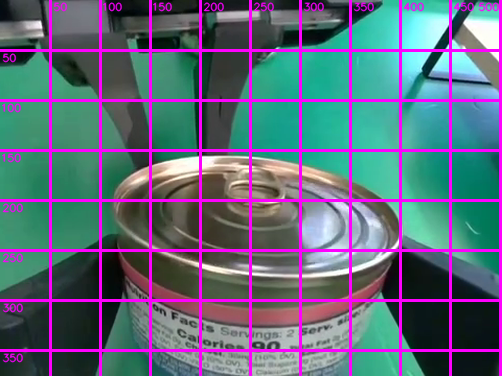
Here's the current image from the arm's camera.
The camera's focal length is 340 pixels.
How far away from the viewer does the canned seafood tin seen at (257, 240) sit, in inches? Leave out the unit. 3
